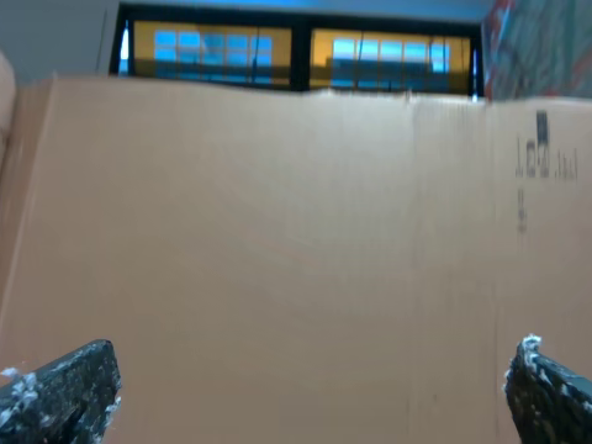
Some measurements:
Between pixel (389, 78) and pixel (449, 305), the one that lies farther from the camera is pixel (389, 78).
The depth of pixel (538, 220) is 67.9 cm.
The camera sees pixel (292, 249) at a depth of 69.0 cm.
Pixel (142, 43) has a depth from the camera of 280.8 cm.
